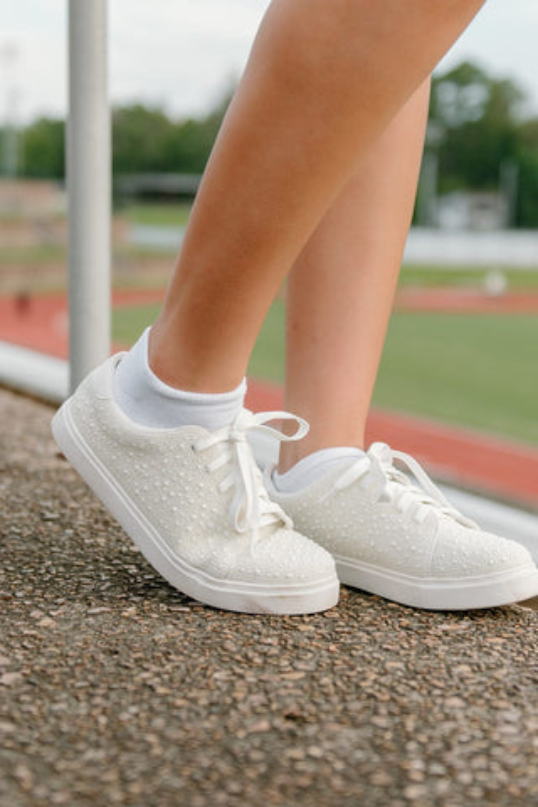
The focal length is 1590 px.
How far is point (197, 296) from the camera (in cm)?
115.6
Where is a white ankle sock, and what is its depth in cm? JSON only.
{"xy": [168, 399], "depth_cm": 119.2}
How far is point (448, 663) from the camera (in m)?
1.097
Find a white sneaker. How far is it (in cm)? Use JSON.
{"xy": [194, 503], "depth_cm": 119.6}
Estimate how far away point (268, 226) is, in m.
1.123
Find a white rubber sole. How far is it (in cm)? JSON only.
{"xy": [174, 562], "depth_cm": 119.8}
